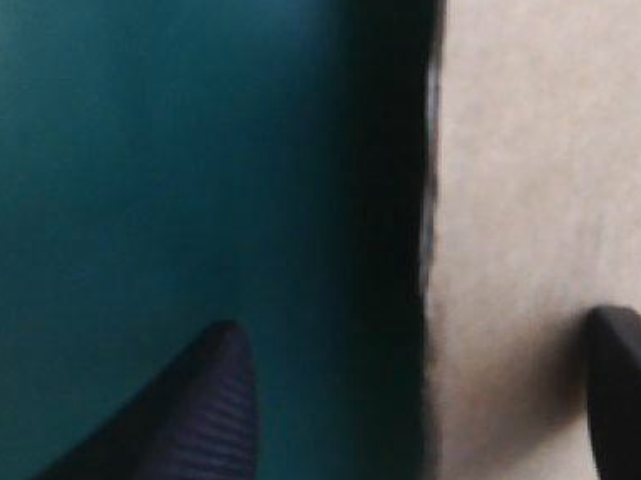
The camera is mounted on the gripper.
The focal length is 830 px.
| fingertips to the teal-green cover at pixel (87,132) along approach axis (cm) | 1.6 |
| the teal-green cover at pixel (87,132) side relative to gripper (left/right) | left |
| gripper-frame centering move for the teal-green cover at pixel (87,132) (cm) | left: 5.0, then up: 3.2 |
